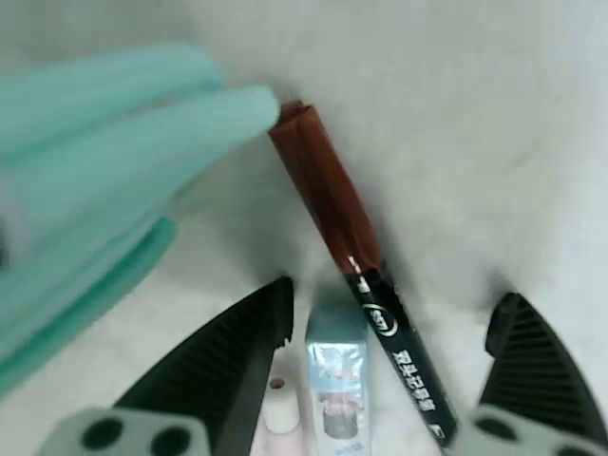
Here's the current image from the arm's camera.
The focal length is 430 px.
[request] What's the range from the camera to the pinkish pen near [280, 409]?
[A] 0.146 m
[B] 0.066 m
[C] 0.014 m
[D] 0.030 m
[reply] A
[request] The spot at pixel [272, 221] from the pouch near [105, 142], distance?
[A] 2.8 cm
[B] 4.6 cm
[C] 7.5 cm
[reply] B
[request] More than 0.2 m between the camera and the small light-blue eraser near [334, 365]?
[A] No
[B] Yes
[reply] A
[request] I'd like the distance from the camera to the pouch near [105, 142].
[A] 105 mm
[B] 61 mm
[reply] A
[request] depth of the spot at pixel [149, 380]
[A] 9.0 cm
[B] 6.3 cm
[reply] A
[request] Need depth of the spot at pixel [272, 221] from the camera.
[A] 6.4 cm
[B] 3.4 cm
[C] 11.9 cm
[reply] C
